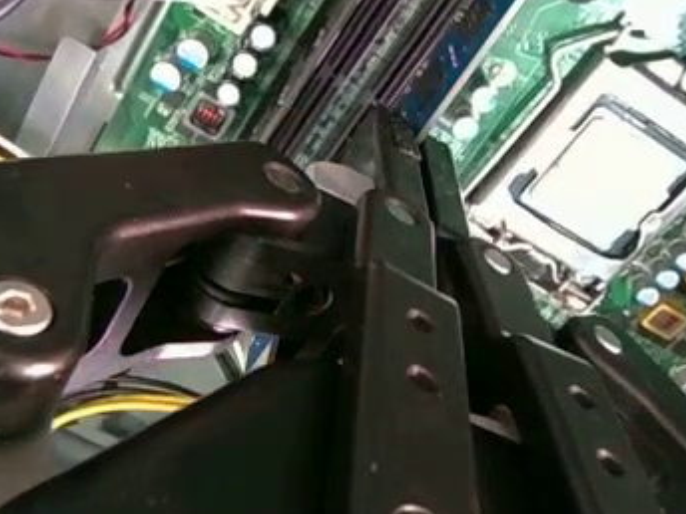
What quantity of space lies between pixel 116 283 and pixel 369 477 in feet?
0.149

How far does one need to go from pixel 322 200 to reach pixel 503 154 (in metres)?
0.093

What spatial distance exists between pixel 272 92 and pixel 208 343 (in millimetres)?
97

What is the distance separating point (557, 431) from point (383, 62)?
12.5 centimetres

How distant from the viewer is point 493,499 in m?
0.085

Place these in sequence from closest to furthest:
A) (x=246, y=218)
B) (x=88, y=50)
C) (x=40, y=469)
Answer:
(x=40, y=469)
(x=246, y=218)
(x=88, y=50)

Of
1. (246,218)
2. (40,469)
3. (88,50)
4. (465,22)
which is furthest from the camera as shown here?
(88,50)

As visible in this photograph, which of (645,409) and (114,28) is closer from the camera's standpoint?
(645,409)

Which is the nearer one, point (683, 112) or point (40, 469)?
point (40, 469)

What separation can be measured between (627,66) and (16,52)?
16.3 centimetres

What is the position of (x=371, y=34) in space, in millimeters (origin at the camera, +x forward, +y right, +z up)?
(188, 7, 54)

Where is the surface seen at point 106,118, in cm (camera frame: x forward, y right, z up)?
(22.0, -6.7, 3.9)

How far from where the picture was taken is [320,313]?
114 millimetres

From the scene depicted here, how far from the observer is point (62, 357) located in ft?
0.237

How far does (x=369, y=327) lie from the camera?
9.0 cm

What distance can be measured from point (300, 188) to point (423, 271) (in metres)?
0.022

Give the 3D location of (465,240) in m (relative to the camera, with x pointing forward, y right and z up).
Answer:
(0.136, 0.021, 0.003)

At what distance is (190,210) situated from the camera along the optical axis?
3.96 inches

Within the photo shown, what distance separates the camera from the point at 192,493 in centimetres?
6.9

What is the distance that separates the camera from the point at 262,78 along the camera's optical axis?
0.637ft

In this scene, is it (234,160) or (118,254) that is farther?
(234,160)

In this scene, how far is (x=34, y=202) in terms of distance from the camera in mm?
87

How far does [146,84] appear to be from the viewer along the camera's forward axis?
0.676ft
